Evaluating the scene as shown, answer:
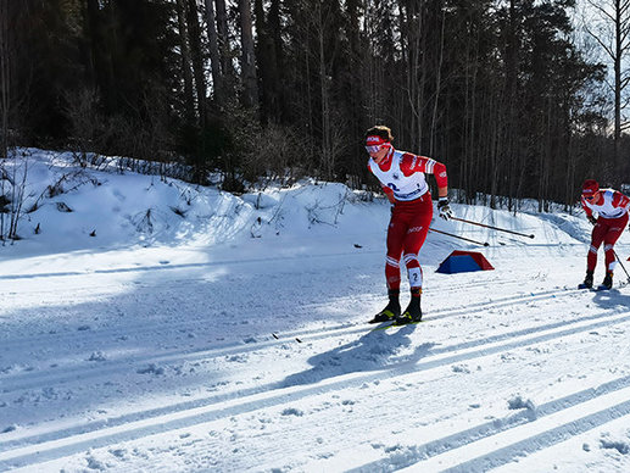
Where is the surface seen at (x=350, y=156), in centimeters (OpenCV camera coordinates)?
(145, -322, 1954)

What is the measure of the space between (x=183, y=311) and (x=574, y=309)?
393 centimetres

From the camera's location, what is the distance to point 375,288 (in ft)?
20.3

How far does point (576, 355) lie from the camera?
10.8ft

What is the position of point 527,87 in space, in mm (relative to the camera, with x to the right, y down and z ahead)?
(9604, -6763, 21320)

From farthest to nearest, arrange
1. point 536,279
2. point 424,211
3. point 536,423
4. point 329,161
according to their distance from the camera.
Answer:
point 329,161 → point 536,279 → point 424,211 → point 536,423

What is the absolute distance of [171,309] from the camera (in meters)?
5.01

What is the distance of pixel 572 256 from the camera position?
385 inches

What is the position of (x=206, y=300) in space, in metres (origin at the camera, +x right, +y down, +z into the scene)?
(-1.17, 0.70, 5.39)

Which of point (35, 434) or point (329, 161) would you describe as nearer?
point (35, 434)

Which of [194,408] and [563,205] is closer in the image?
[194,408]

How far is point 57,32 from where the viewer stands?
55.9 ft

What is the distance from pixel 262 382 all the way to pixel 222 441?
736 millimetres

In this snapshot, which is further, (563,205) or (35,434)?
(563,205)

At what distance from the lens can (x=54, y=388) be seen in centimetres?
300

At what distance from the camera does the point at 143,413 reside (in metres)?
2.63

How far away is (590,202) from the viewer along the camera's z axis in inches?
268

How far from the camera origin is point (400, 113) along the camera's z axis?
1719 centimetres

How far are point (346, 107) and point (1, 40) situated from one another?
41.0ft

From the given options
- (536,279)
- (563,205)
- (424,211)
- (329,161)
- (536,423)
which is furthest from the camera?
(563,205)

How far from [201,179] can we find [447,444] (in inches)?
434

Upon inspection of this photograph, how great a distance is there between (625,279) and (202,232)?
7377 mm

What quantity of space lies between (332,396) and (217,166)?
10250 mm
